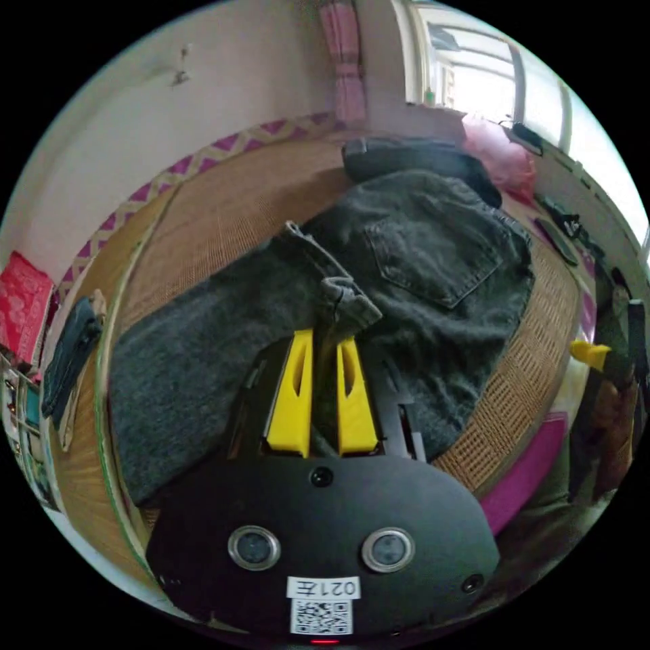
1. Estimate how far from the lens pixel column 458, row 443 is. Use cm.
Maybe 12.9 cm.
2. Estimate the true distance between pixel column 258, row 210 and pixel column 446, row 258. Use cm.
Approximately 35.8 cm.
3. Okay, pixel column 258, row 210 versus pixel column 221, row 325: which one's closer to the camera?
It looks like pixel column 221, row 325 is nearer.
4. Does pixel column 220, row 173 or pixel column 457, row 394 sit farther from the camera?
Pixel column 220, row 173 is further away.
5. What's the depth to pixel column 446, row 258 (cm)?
The depth is 20.2 cm.
